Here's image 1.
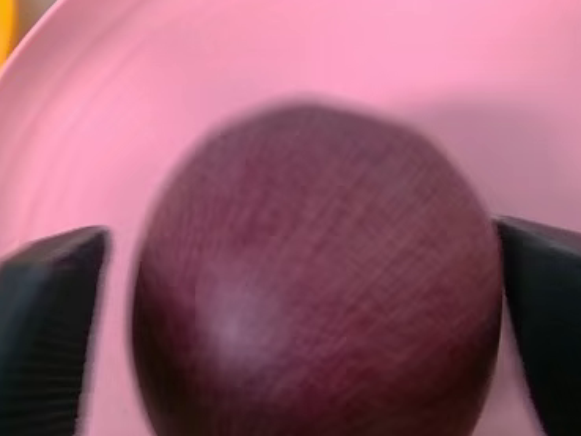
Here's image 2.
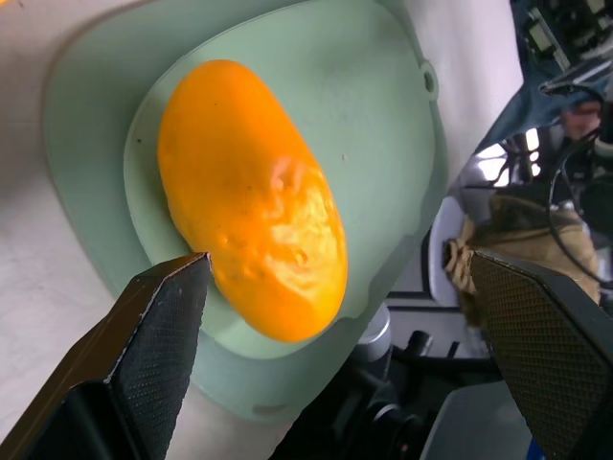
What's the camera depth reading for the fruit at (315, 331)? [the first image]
74 millimeters

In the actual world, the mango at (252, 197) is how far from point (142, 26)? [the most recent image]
86 millimeters

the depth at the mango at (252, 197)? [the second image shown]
118 millimeters

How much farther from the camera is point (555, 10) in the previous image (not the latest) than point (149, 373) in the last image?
73 millimeters

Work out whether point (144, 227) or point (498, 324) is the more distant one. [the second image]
Point (144, 227)

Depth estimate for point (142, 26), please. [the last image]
143 millimeters

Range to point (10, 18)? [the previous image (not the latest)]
191 millimeters

